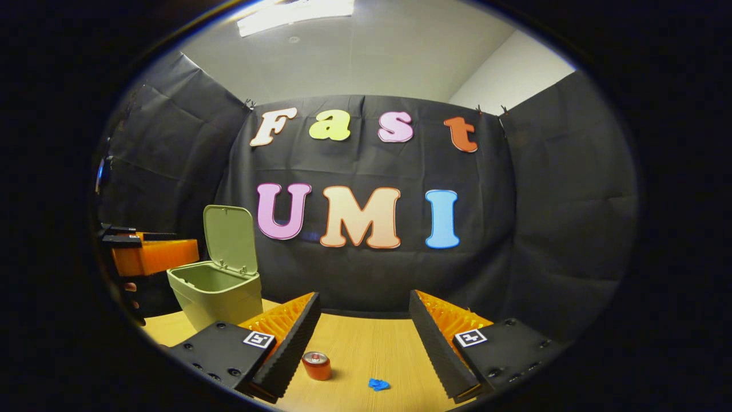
* **the wooden table near (366,346)/pixel (441,340) farther from lens:** the wooden table near (366,346)
* **pixel (492,108) or pixel (280,238) nearer camera:** pixel (280,238)
* **camera-to-pixel (241,107) distance:** 84.9 centimetres
* **farther item, pixel (365,360) vs pixel (206,195):** pixel (206,195)
